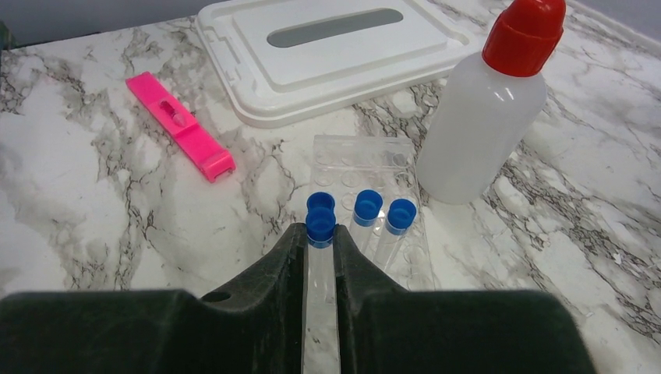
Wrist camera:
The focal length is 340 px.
[request] Would pushing the white lid to the left, as seen from the camera, move it toward the bottle at pixel (492, 101)?
[1] no
[2] yes
[reply] [1]
[request] If a crop box centered on the white lid were slid until it was centered on the bottle at pixel (492, 101), would it slide left or right?
[1] right
[2] left
[reply] [1]
[request] If the arm drove the camera straight at either of the white lid or the bottle at pixel (492, 101) at the same speed, which would leave more time to stop before impact?
[1] the bottle
[2] the white lid
[reply] [2]
[request] If a grayscale depth render shows close things white and distant things black, which would be blacker, the bottle at pixel (492, 101) or the white lid?
[1] the bottle
[2] the white lid
[reply] [2]
